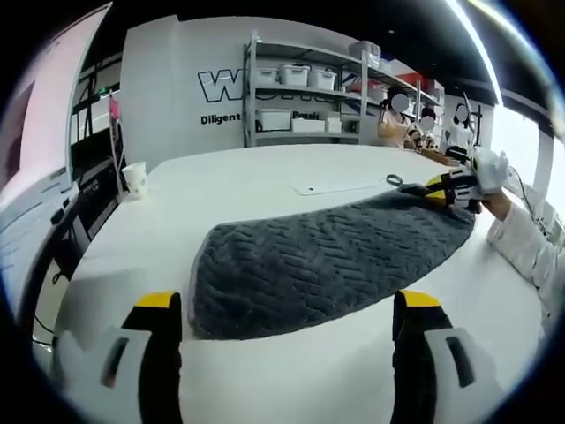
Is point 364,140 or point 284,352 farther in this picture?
point 364,140

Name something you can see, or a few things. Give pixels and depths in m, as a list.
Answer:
- towel (327, 261): 0.198 m
- white table (265, 177): 0.472 m

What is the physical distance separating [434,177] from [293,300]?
0.368 metres

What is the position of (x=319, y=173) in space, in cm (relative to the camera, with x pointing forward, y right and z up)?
(51.0, 9.2, 10.8)

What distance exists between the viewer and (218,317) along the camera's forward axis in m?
0.133

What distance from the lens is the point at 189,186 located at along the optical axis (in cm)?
42.9

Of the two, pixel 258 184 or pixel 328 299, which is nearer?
pixel 328 299

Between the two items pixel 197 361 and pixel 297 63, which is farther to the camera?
pixel 297 63

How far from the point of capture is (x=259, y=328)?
131 millimetres

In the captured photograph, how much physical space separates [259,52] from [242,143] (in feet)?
4.272

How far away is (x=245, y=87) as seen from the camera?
6.578 ft

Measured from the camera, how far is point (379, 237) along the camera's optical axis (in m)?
0.234

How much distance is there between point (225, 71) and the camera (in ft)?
6.016

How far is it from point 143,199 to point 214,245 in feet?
1.070

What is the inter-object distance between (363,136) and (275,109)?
120.5 cm

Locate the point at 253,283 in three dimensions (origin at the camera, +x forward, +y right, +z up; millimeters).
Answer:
(167, -31, -68)

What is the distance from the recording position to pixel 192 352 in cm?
10.9

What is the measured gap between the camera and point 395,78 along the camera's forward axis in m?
2.043
